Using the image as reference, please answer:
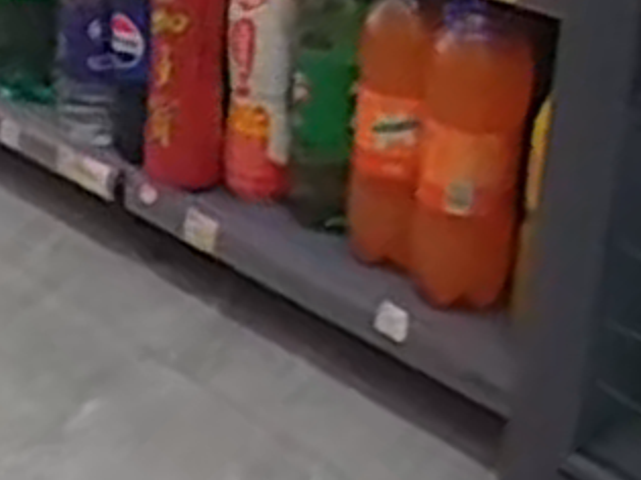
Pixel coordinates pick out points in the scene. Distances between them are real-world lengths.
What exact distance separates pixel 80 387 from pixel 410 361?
0.35 m

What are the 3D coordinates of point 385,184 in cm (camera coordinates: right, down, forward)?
(7.0, -6.0, 154.5)

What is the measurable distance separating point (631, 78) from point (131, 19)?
0.85 m

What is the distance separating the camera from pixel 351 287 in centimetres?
159.3

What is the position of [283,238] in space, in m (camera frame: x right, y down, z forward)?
(-0.043, -0.001, 1.713)

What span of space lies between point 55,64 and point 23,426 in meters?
0.66

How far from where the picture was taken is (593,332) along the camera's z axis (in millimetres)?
1228

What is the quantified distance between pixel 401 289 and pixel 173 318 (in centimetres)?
31.7

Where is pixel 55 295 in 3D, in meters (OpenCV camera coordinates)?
(-0.341, 0.072, 1.875)

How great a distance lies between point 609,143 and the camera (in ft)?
3.68

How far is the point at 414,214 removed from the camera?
1528mm

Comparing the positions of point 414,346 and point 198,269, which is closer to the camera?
point 414,346

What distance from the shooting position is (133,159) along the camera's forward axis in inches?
71.45

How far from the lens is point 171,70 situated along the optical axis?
5.662 feet

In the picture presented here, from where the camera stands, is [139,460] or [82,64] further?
[82,64]

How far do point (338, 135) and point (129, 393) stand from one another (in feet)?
1.24

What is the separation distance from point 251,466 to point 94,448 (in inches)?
6.09

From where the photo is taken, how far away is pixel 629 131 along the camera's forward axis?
1.11 meters

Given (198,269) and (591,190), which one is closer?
(591,190)

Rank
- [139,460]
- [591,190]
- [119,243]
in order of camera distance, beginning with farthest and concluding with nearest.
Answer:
[119,243], [139,460], [591,190]

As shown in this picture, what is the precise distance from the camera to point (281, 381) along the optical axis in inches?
64.54

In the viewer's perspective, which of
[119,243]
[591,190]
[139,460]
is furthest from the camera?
[119,243]

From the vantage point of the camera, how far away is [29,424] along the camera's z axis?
146.9 cm
